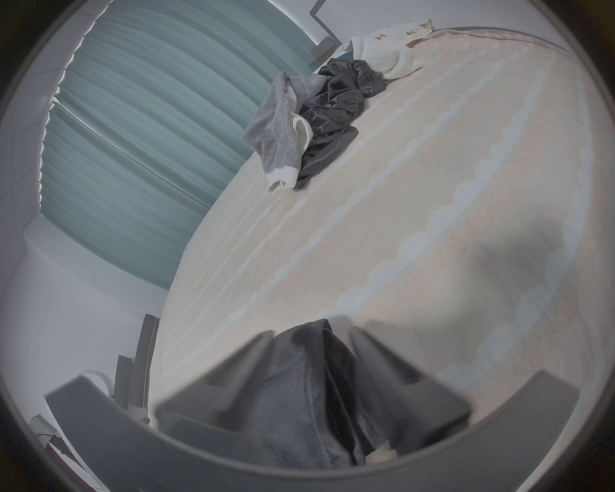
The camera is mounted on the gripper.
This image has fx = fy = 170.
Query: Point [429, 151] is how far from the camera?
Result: 11.8 cm.
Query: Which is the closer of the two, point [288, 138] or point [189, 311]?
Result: Point [288, 138].
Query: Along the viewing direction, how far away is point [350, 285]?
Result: 12.0 cm.
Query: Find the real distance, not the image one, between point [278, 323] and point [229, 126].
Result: 152.2 cm.
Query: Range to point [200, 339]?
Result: 25.8 cm.
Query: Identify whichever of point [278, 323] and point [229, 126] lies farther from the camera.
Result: Point [229, 126].
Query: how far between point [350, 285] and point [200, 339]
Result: 31.1 cm.
